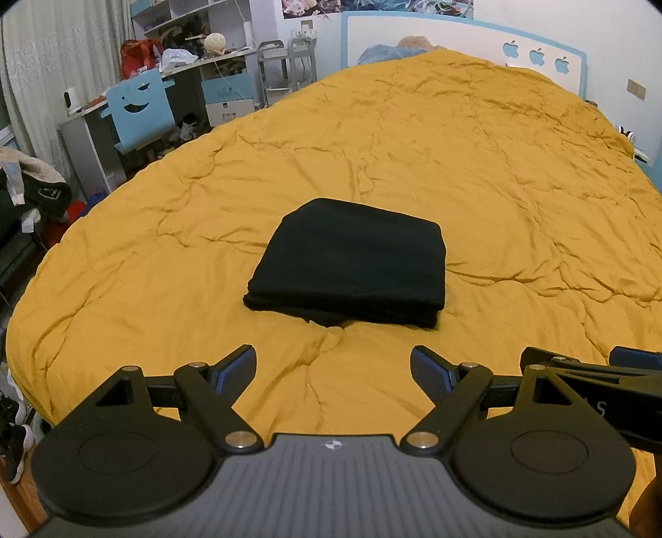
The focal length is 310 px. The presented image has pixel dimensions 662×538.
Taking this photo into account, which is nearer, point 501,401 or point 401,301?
point 501,401

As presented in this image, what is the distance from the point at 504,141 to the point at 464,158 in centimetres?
25.9

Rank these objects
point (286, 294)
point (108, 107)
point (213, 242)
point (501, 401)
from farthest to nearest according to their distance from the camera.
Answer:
point (108, 107) > point (213, 242) > point (286, 294) > point (501, 401)

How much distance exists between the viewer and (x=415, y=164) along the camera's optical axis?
0.624m

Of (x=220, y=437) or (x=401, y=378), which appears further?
(x=401, y=378)

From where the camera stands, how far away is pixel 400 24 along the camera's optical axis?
143.6 cm

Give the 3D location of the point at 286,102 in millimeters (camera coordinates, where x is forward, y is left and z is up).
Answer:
(849, 134, 537)

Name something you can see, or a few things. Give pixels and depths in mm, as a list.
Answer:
- blue chair (140, 110): 1368 mm
- black pants (352, 262): 343 mm
- yellow quilt (475, 174): 603 mm

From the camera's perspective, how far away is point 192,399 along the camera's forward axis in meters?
0.077

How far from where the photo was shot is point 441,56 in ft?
3.999

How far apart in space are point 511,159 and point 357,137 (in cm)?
41.2

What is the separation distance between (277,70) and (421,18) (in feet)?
3.259

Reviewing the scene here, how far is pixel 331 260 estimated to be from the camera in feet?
1.149

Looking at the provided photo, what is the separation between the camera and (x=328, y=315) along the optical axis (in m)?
0.323

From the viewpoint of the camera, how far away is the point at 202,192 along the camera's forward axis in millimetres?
535

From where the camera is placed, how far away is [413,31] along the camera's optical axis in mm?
1443

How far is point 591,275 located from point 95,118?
227.4 centimetres

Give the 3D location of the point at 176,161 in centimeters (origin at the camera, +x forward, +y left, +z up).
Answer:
(59.5, 34.1, 25.5)
